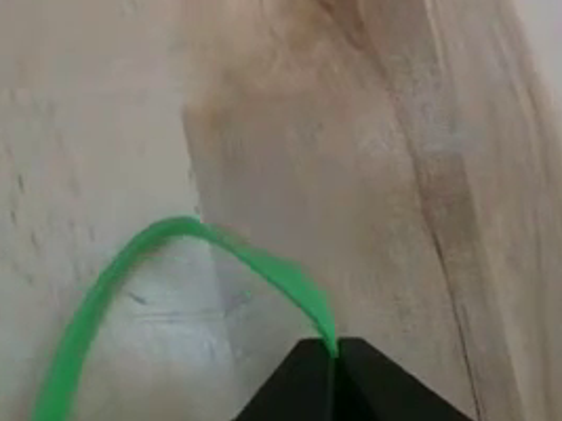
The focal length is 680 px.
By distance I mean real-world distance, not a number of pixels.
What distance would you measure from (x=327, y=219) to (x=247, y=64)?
3.0 centimetres

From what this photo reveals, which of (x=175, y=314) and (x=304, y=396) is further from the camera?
(x=175, y=314)

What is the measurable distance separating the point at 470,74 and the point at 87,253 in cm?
7.1

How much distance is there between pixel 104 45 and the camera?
12.2 centimetres

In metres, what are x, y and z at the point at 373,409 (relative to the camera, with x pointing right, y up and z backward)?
(0.011, -0.024, -0.079)

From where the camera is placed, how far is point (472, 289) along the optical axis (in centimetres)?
11.1

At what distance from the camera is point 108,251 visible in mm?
118

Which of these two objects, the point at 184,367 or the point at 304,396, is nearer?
the point at 304,396

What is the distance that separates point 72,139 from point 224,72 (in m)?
0.029

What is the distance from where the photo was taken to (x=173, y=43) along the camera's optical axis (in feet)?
0.398

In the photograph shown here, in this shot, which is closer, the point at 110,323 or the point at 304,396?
the point at 304,396

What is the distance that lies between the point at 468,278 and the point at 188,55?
61mm

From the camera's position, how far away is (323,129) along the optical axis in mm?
117

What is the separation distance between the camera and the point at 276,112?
0.387 ft

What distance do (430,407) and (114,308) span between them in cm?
6.0

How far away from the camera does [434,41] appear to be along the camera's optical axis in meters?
0.117

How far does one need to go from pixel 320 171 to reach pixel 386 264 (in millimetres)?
19

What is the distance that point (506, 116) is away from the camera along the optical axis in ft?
0.375

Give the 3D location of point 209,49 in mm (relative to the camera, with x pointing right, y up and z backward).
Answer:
(-12, 27, -120)

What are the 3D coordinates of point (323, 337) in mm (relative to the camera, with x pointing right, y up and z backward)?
(7, -21, -112)

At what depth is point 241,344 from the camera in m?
0.114
